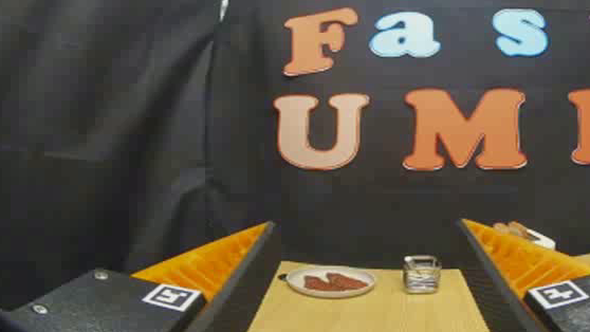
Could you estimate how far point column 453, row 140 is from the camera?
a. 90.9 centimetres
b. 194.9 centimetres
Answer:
a
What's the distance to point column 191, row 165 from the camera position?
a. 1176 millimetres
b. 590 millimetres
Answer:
a
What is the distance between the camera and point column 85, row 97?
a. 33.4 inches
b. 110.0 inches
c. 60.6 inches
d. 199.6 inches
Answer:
a
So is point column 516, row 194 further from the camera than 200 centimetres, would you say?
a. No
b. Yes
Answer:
a
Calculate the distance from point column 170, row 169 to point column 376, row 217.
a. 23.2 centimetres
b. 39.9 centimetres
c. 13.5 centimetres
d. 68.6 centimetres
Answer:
d
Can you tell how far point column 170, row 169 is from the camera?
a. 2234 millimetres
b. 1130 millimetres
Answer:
b
